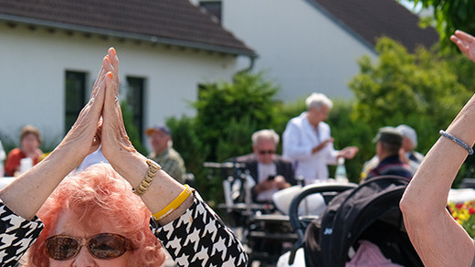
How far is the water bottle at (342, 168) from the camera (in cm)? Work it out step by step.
Edges: (339, 157), (343, 182)
True size ≈ 34.3 cm
Apparent size = √((343 − 339)² + (182 − 157)²) = 25 px
Focal length ≈ 950 px
Distance = focal length × true size / apparent size = 950 × 34.3 / 25 = 1303.4 cm
